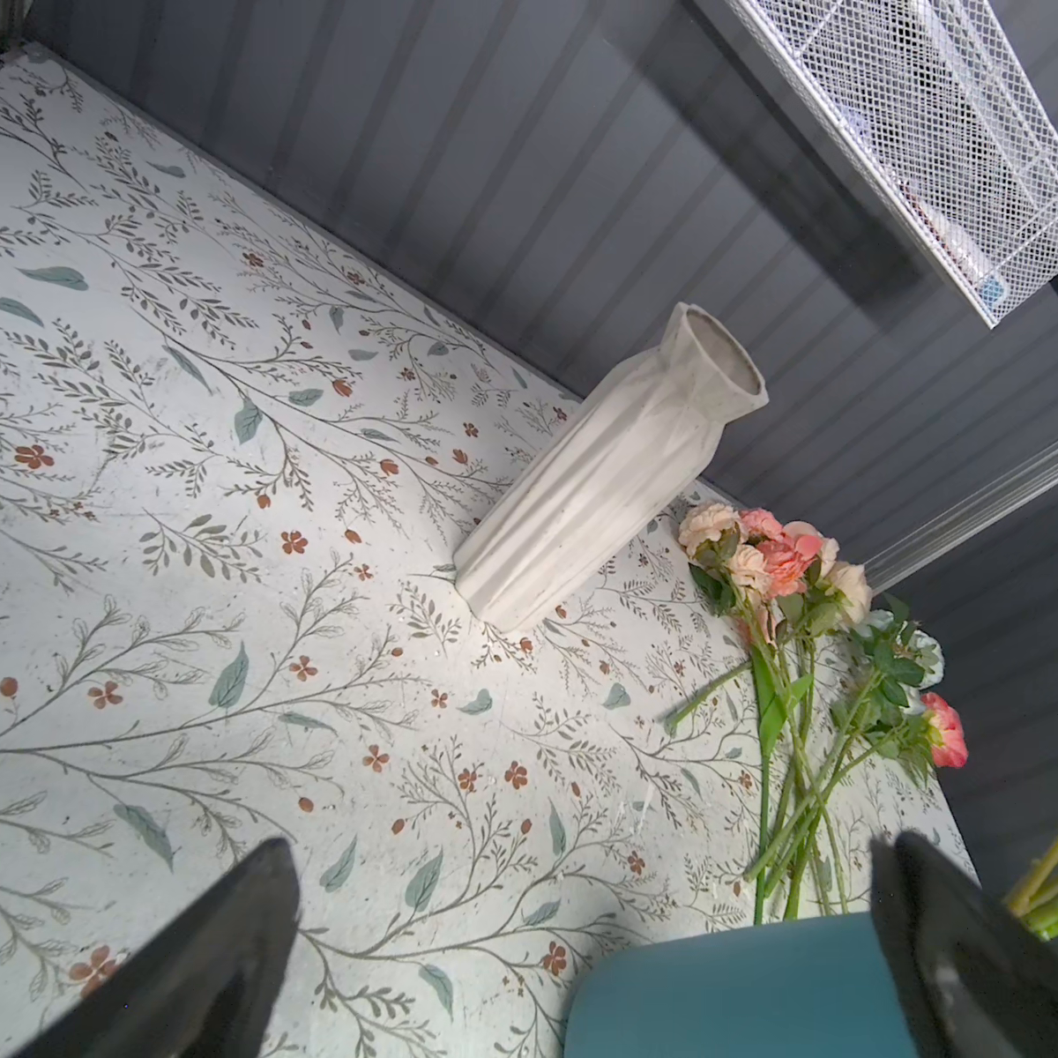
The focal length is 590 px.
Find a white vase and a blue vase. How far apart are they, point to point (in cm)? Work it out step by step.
White vase: pixel (631, 450), depth ≈ 33.4 cm
Blue vase: pixel (791, 986), depth ≈ 23.7 cm
Offset in the image plane ≈ 22.0 cm
Depth offset = 33.4 - 23.7 = 9.7 cm
Straight-line distance = √(offset in the image plane² + depth offset²) = √(22.0² + 9.7²) = 24.0 cm
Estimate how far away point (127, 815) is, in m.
0.253
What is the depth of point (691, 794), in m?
0.476
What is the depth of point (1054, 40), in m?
0.519
